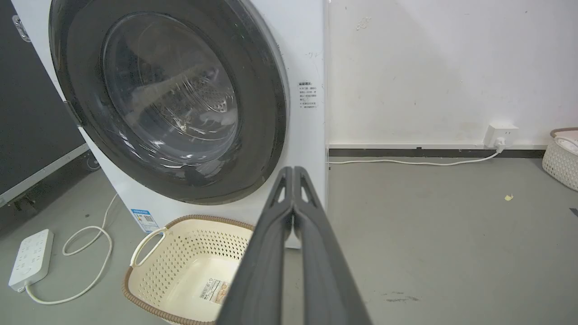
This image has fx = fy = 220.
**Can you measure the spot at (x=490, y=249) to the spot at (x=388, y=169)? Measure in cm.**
I'd say 43.9cm.

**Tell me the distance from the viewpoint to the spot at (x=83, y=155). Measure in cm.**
116.4cm, roughly.

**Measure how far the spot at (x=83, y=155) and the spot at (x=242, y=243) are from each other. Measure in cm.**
Roughly 115.3cm in a straight line.

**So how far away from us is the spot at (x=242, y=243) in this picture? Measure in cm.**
Estimated at 60.7cm.

